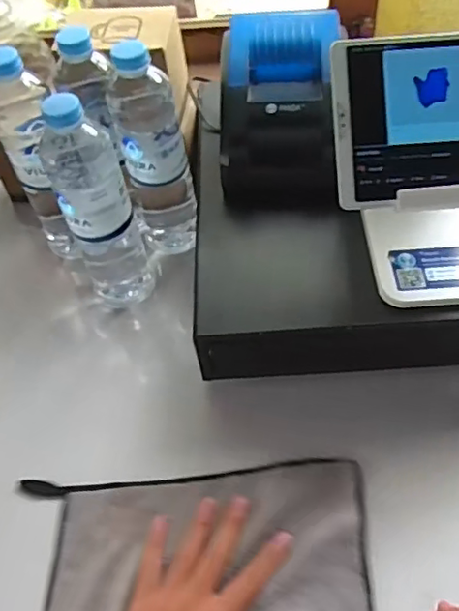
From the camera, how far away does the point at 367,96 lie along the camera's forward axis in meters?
0.423

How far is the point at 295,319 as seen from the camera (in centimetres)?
50.5

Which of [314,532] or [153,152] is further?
[153,152]

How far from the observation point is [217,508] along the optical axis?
0.490 meters

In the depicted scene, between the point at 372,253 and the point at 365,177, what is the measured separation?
4.21 inches

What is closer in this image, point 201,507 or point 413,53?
point 413,53

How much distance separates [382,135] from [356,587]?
342mm

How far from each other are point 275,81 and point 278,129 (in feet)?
0.167

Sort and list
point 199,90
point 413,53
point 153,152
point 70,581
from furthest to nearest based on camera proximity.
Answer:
point 199,90 > point 153,152 > point 70,581 > point 413,53

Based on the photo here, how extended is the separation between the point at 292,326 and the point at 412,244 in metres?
0.133

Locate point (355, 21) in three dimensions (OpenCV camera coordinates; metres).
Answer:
(0.164, -0.368, 0.746)

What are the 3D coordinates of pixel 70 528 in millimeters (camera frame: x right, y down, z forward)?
(-133, 187, 501)

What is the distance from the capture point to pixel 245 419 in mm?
560

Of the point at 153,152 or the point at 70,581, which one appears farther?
the point at 153,152

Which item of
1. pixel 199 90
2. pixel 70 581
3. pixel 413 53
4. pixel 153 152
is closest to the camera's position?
pixel 413 53

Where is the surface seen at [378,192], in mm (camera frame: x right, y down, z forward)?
(109, -83, 425)

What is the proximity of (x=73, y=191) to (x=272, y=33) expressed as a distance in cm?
24.6

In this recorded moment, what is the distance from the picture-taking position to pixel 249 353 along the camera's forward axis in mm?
504

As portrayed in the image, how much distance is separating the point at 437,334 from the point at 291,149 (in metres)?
0.216

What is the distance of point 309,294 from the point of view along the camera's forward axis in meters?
0.519

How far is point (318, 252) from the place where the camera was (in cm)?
54.4

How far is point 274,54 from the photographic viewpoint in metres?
0.556

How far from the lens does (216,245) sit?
56.1 centimetres
